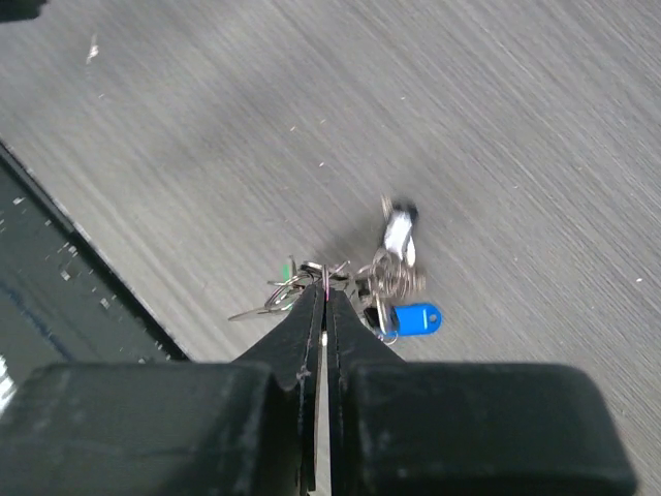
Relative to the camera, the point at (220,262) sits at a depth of 30.4 cm.
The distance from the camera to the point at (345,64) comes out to 30.1 cm.
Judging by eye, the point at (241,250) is 30.4 cm from the camera.
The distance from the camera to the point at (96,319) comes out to 30.7 cm.
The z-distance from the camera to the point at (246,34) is 30.4 cm.
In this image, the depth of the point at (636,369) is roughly 29.4 cm.
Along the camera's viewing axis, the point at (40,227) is 30.8 cm out.
